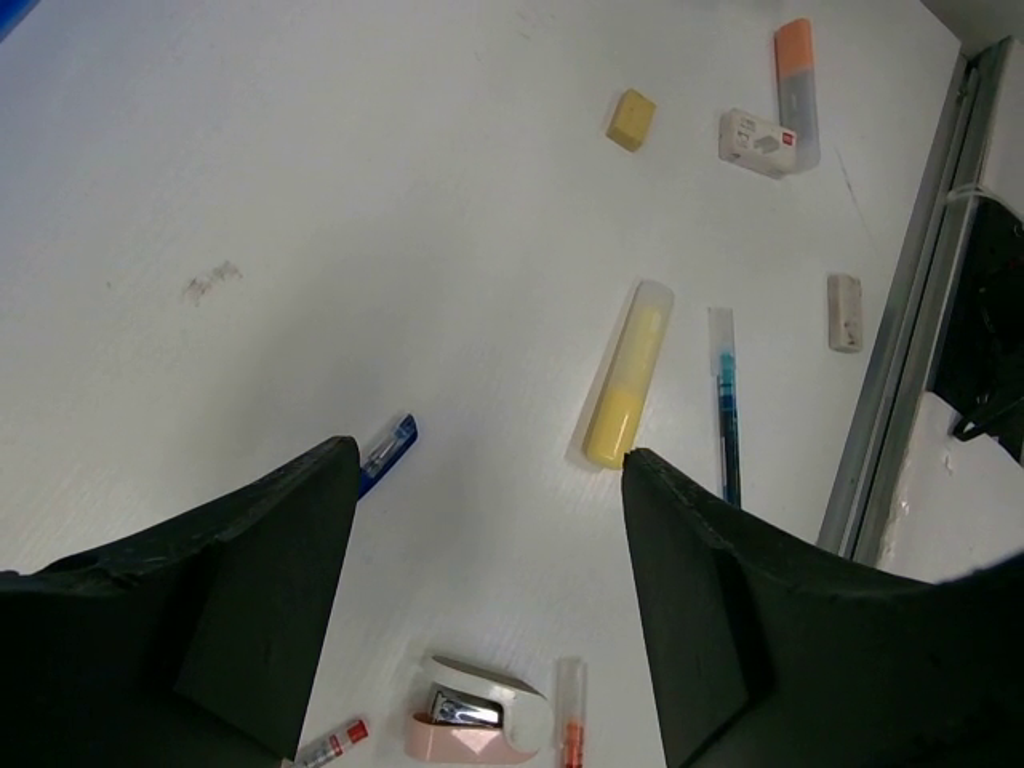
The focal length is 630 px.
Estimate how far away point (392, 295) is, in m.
0.33
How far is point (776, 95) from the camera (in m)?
0.46
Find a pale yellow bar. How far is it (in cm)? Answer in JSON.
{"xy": [629, 373], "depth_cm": 35.7}
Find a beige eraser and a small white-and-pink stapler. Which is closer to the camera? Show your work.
Beige eraser: pixel (631, 119), depth ≈ 39.2 cm
Small white-and-pink stapler: pixel (476, 711), depth ≈ 28.6 cm
Depths: 28.6 < 39.2
Closer to the camera: small white-and-pink stapler
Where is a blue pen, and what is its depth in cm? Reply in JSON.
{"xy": [386, 453], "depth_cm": 30.8}
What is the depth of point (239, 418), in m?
0.29
